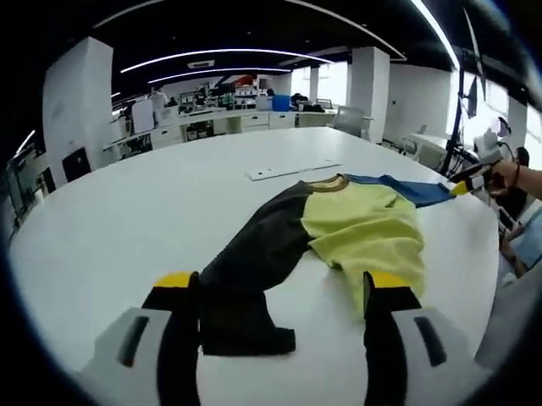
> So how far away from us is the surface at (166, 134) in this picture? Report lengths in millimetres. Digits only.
1698
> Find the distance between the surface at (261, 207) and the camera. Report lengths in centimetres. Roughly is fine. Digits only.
32
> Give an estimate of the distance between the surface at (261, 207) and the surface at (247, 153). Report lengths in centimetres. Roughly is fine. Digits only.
35
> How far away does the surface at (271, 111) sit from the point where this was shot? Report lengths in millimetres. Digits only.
2406
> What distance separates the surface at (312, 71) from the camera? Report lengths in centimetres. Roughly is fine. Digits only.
492
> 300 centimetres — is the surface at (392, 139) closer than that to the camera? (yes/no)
No
